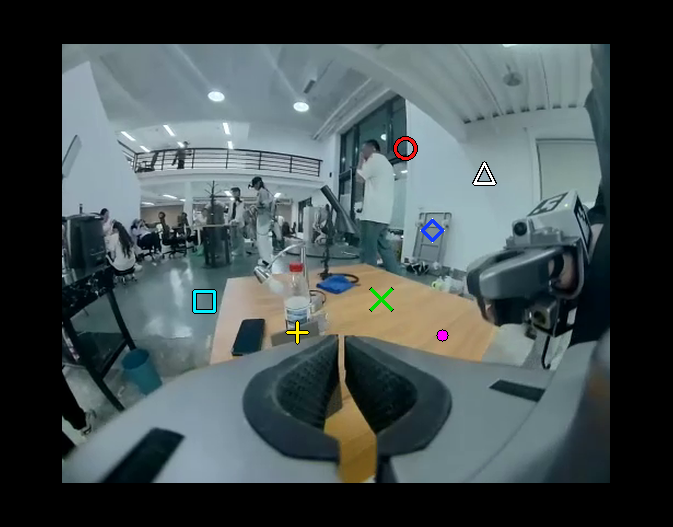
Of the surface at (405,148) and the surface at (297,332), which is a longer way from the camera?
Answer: surface at (405,148)
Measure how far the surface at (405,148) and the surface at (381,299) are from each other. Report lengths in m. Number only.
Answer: 4.26
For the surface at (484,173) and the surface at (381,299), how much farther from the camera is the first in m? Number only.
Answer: 1.16
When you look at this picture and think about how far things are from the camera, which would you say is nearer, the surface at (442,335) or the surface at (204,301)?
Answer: surface at (442,335)
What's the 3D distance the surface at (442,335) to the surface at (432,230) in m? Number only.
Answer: 2.89
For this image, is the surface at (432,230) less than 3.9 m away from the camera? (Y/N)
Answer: Y
